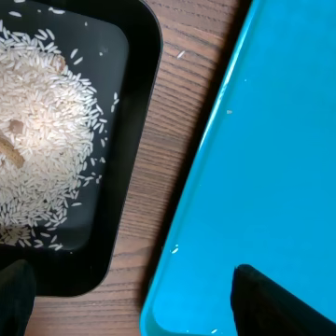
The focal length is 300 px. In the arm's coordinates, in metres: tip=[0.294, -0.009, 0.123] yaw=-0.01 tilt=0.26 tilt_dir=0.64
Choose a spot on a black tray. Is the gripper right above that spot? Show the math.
Black tray: at (122, 186)
Going straight down, the gripper lands at: (95, 163)
Offset right in the image ≈ 0.015 m
Offset up in the image ≈ -0.009 m
Image right, in the arm's axes = (cos(yaw), sin(yaw)) = (cos(-0.01), sin(-0.01)) = (1.000, -0.010)
Image up, in the arm's axes = (-sin(yaw), cos(yaw)) = (0.010, 1.000)
Move = offset right × image right + offset up × image up = 0.015 × (1.000, -0.010) + (-0.009) × (0.010, 1.000) = (0.015, -0.009) m
New position = tip + move = (0.294, -0.009) + (0.015, -0.009) = (0.309, -0.018) m
Length of the move = √(0.015² + (-0.009)²) = 0.017 m
Lined up (within 0.02 m)? 0.017 < 0.02, so yes
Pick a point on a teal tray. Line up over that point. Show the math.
Teal tray: at (301, 140)
Going straight down, the gripper lands at: (95, 163)
Offset right in the image ≈ 0.170 m
Offset up in the image ≈ 0.012 m
Image right, in the arm's axes = (cos(yaw), sin(yaw)) = (cos(-0.01), sin(-0.01)) = (1.000, -0.010)
Image up, in the arm's axes = (-sin(yaw), cos(yaw)) = (0.010, 1.000)
Move = offset right × image right + offset up × image up = 0.170 × (1.000, -0.010) + 0.012 × (0.010, 1.000) = (0.170, 0.010) m
New position = tip + move = (0.294, -0.009) + (0.170, 0.010) = (0.464, 0.001) m
Length of the move = √(0.170² + 0.010²) = 0.170 m
Already lined up (within 0.02 m)? 0.170 ≥ 0.02, so no
